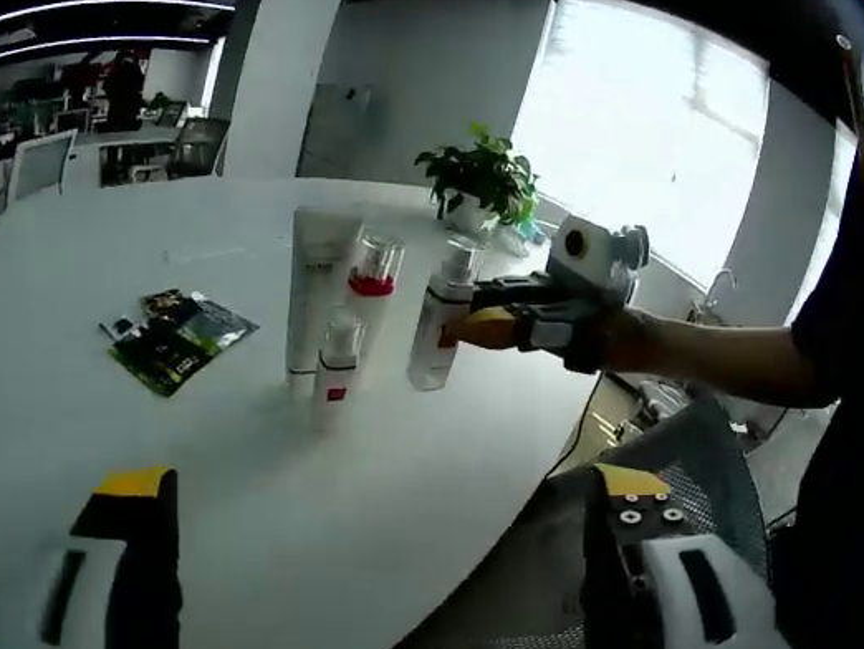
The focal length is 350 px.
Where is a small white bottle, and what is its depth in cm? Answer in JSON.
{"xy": [451, 290], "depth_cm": 23.7}
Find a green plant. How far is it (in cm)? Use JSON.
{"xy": [487, 173], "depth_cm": 97.3}
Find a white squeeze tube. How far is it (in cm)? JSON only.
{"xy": [325, 235], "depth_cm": 26.4}
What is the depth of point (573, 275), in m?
0.268
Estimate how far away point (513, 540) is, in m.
0.258
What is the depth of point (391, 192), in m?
1.356
